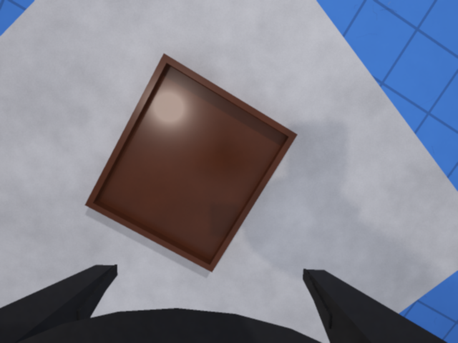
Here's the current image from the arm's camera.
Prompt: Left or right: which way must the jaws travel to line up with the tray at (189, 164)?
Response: Left

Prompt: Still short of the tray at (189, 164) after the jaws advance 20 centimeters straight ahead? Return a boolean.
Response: False

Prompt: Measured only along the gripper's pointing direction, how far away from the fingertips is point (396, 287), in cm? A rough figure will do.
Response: ~15 centimeters

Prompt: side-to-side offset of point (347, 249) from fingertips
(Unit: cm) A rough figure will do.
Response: 12 centimeters to the right

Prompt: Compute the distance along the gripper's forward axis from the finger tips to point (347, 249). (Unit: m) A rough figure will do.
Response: ~0.15 meters

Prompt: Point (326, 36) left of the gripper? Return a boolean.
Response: False

